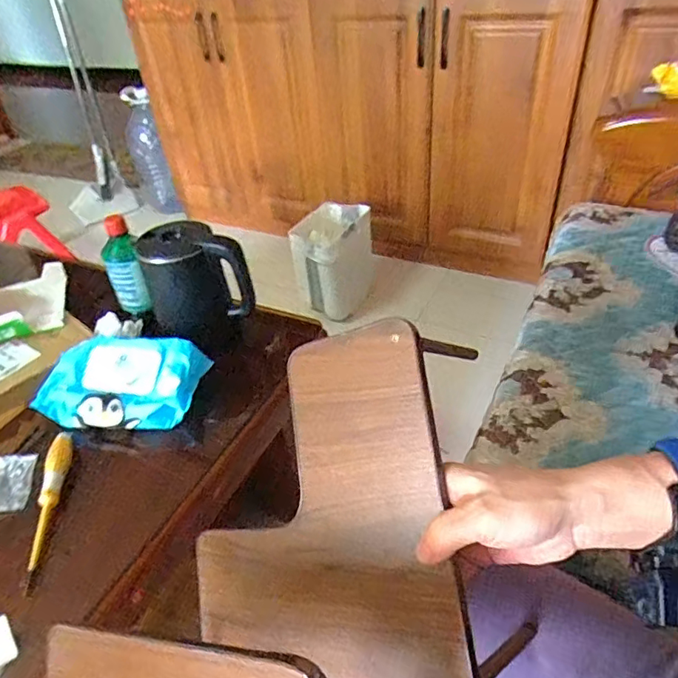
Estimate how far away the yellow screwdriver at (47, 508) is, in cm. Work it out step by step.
Edge pixels: (72, 438), (25, 588)
Real span parallel to the image plane ≈ 18.3 cm
Apparent span = sqrt((72 - 25)^2 + (588 - 438)^2) = 157 px
Focal length ≈ 520 px
Distance from the camera = focal length * real span / apparent span = 520 * 18.3 / 157 = 60.6 cm
